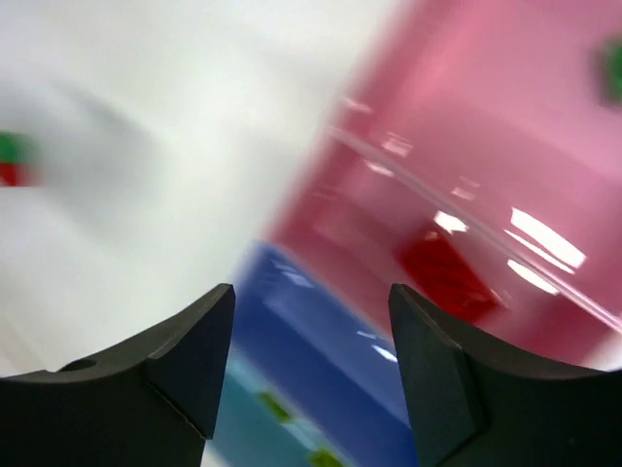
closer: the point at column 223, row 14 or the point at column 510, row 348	The point at column 510, row 348
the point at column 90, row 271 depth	40.8 cm
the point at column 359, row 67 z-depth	27.4 cm
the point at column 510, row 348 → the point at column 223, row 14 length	33.8 cm
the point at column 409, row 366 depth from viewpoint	11.9 cm
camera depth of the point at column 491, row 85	23.9 cm
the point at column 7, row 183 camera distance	42.1 cm
